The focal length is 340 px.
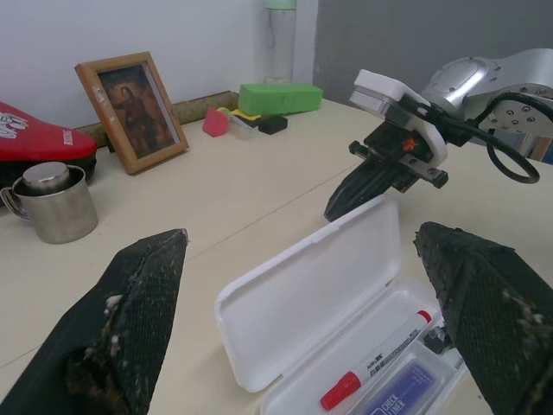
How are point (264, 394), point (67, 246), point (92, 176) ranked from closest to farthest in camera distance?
point (264, 394) → point (67, 246) → point (92, 176)

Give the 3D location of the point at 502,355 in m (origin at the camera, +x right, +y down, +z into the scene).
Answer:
(0.045, 0.029, 0.067)

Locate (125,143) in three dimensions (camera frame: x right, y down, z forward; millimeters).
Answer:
(-233, -103, 525)

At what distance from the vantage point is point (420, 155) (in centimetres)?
29.4

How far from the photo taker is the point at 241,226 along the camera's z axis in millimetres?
432

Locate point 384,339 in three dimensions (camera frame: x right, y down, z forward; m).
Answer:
(0.095, 0.113, 0.294)

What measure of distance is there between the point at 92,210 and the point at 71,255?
0.208ft

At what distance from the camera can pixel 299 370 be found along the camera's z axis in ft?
0.881

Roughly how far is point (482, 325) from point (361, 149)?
0.888ft

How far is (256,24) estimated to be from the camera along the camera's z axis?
30.97 inches

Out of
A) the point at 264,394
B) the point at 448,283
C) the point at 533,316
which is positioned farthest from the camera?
the point at 264,394

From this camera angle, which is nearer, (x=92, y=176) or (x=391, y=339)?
(x=391, y=339)

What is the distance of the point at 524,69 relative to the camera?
0.894 ft

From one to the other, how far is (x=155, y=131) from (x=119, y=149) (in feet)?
0.223

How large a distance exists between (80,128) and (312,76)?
0.645m

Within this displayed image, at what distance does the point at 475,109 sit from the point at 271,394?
0.297m

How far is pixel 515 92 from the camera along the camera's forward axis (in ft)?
0.899

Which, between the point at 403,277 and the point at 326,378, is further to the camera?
the point at 403,277

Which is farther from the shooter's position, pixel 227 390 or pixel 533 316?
pixel 227 390

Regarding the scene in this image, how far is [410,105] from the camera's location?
25.9cm

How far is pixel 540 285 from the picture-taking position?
6.5 centimetres

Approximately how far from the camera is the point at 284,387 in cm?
25.9

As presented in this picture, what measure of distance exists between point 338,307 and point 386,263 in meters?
0.073
